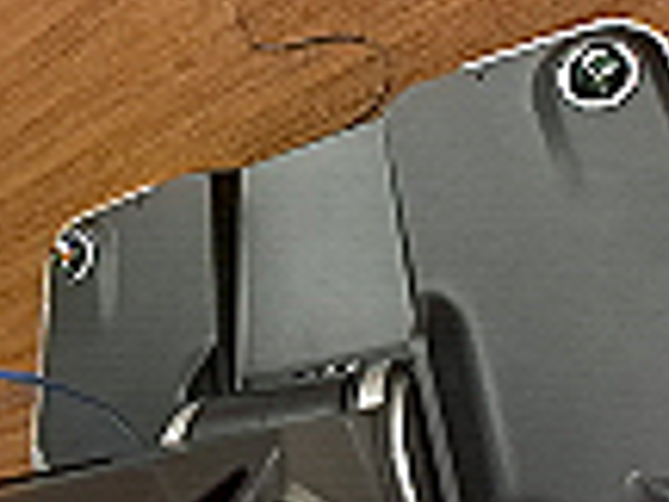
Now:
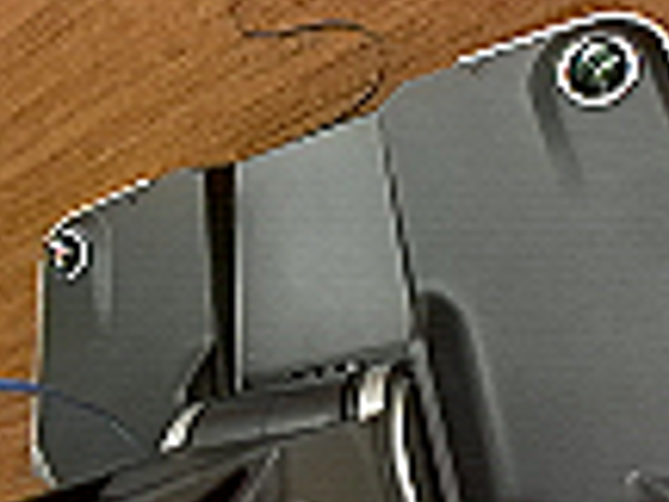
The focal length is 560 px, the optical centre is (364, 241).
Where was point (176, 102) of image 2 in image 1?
[184, 113]
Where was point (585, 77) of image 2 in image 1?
[585, 83]
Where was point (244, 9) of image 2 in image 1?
[254, 22]
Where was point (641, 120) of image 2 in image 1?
[641, 123]
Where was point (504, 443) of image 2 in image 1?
[505, 444]
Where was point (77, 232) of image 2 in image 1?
[83, 233]
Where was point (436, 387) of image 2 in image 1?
[436, 386]
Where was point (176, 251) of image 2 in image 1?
[181, 253]
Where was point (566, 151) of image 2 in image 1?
[568, 155]
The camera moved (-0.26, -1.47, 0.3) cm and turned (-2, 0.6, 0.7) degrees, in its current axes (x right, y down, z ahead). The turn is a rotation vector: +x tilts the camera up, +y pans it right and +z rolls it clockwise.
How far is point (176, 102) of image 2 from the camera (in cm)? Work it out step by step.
Match in image 1: (184, 113)
Lens distortion: small
With the camera's turn undone = (184, 113) rotated by (2, -0.6, -0.7) degrees = (174, 94)
Shift in y = 94 - 102 = -8 px, too small to triangulate
Estimated depth ≈ 89.3 cm
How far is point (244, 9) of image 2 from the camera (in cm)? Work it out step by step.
Match in image 1: (254, 22)
Lens distortion: small
With the camera's turn undone = (254, 22) rotated by (2, -0.6, -0.7) degrees = (243, 0)
Shift in y = 0 - 9 = -9 px, too small to triangulate
Estimated depth ≈ 86.7 cm
